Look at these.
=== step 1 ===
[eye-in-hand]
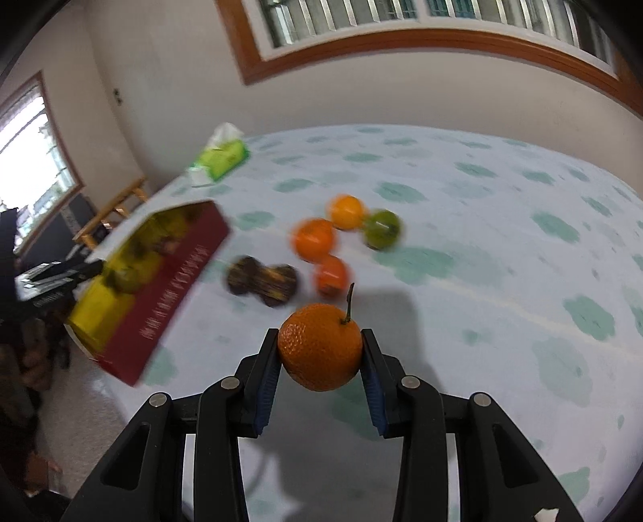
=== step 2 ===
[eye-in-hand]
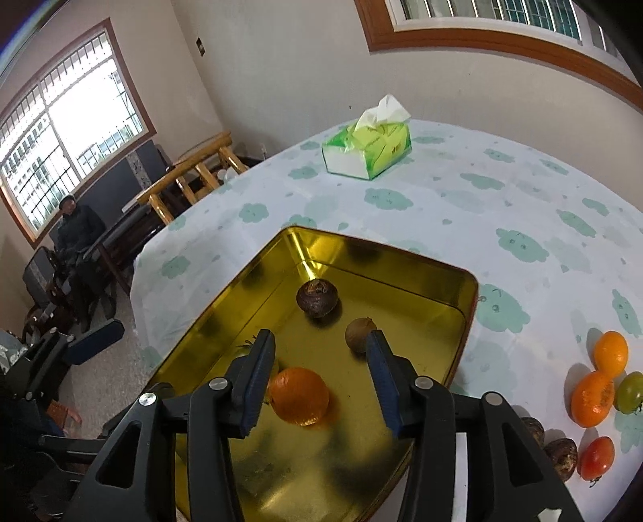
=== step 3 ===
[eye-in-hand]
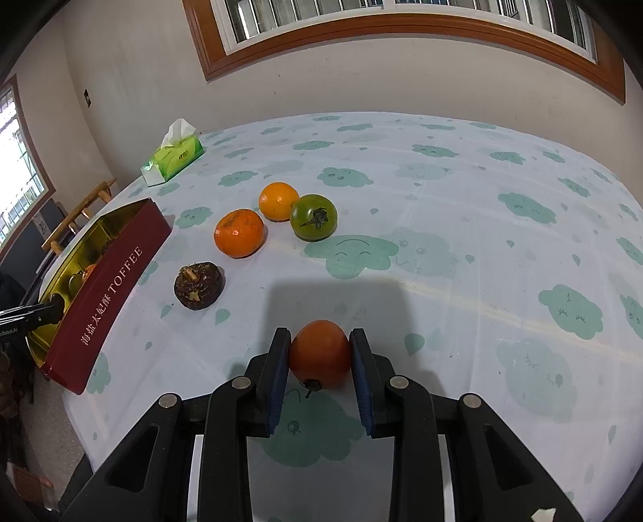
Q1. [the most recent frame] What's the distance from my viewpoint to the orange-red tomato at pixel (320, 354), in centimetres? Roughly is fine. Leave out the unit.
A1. 10

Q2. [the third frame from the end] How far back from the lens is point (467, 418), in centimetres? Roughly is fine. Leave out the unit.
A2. 6

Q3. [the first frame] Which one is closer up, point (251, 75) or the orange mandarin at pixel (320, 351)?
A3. orange mandarin at pixel (320, 351)

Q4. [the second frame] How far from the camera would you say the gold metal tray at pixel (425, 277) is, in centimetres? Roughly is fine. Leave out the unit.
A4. 17

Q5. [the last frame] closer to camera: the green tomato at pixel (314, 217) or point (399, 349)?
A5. point (399, 349)

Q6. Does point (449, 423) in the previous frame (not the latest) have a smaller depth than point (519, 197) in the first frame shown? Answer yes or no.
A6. yes

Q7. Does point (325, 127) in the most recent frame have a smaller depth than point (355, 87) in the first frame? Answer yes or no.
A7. yes

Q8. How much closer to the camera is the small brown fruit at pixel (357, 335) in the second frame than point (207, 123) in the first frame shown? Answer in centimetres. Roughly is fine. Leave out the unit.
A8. 95

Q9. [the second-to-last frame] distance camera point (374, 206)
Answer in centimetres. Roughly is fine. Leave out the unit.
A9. 30

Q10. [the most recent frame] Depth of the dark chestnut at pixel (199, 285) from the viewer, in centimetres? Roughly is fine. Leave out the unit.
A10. 16

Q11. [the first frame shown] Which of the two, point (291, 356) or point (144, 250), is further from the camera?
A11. point (144, 250)

